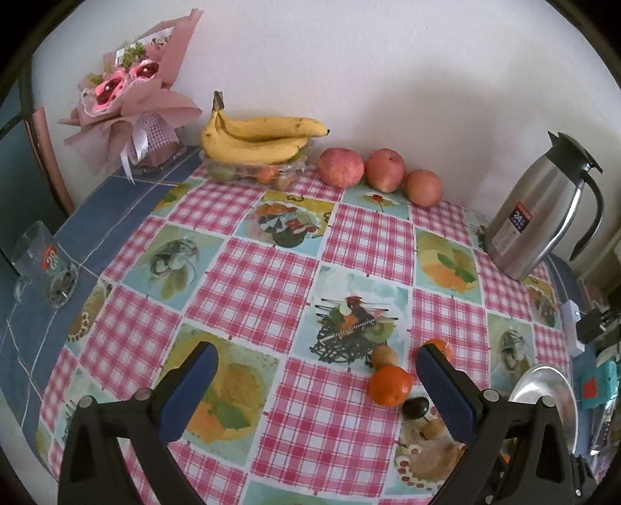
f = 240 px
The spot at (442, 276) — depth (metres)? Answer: Depth: 0.298 metres.
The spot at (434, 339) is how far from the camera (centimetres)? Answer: That's 22.3 centimetres.
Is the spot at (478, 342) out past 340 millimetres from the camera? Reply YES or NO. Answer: NO
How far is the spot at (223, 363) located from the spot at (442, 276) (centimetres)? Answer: Looks like 29.3 centimetres.
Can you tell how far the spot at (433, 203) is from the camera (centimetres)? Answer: I'd say 37.6 centimetres.
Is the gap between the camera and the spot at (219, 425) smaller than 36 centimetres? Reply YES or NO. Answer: YES
